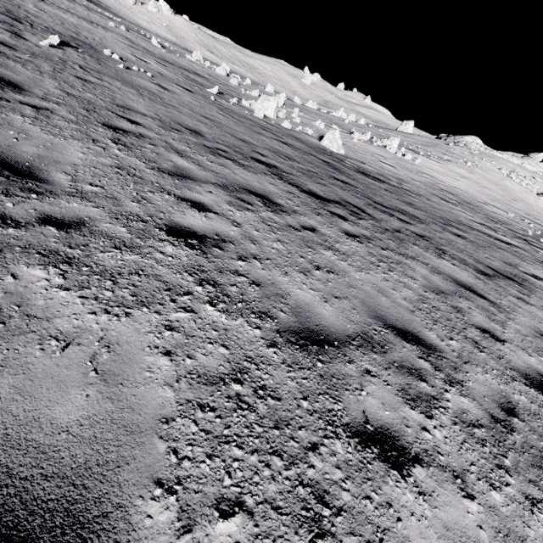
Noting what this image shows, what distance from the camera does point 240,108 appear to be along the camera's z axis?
57.8 ft

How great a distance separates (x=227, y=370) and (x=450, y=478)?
7.03 ft

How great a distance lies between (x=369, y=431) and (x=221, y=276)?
7.27 ft

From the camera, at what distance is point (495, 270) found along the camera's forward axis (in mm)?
9469

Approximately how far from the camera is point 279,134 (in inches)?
595

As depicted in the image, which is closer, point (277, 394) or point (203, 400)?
point (203, 400)

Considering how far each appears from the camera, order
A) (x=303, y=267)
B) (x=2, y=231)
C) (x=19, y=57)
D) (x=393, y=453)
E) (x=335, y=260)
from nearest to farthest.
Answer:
(x=393, y=453)
(x=2, y=231)
(x=303, y=267)
(x=335, y=260)
(x=19, y=57)

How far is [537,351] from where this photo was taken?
17.3 feet

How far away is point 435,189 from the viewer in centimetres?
2159

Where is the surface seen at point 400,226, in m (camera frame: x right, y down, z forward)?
(4.31, -1.48, 9.05)

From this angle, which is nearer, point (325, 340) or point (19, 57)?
point (325, 340)

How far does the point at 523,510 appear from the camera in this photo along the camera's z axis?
2.38 metres

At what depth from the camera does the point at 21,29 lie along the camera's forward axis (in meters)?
10.4

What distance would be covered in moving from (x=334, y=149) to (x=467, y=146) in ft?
168

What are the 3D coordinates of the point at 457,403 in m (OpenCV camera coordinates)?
(2.17, 1.54, 3.16)

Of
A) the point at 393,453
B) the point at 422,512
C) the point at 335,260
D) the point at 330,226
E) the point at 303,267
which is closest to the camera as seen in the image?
the point at 422,512

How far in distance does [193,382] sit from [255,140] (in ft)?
35.9

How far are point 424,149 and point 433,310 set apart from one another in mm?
43452

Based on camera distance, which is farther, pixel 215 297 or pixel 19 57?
pixel 19 57

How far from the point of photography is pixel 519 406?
11.8 feet

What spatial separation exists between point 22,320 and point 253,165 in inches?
277

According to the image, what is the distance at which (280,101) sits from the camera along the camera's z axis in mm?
28500

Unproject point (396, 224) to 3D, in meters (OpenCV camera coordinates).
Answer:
(4.20, -1.58, 9.10)
